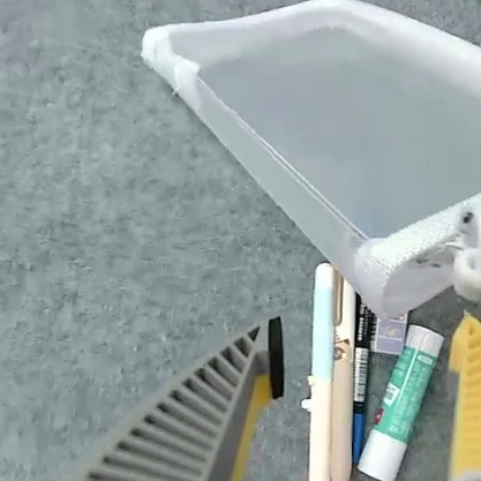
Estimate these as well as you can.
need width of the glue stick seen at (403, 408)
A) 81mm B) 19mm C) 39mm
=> B)
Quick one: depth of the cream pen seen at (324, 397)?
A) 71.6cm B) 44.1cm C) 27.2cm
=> C)
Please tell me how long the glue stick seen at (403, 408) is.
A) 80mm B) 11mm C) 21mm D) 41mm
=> A)
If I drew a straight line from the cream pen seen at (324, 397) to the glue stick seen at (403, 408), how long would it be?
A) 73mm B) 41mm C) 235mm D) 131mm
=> B)
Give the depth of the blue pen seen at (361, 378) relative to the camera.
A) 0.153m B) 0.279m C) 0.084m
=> B)
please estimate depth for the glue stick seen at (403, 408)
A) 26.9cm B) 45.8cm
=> A)
